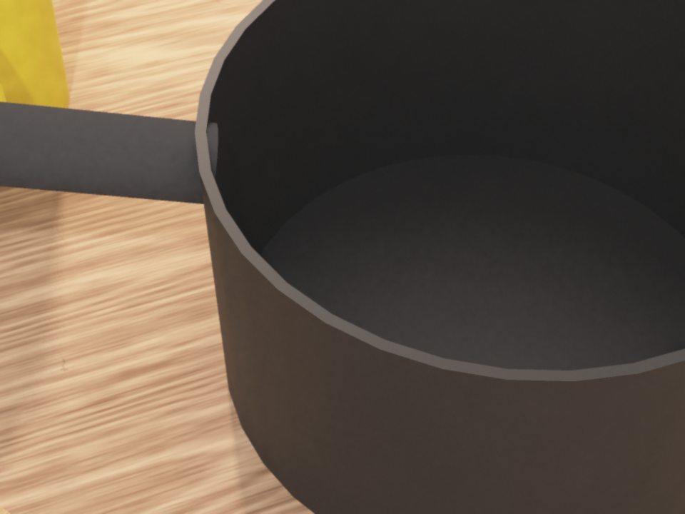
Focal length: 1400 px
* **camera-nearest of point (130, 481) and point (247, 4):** point (130, 481)
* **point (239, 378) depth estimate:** 39cm
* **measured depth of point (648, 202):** 47cm
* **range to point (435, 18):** 44cm
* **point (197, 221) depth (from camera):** 47cm
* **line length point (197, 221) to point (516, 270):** 11cm
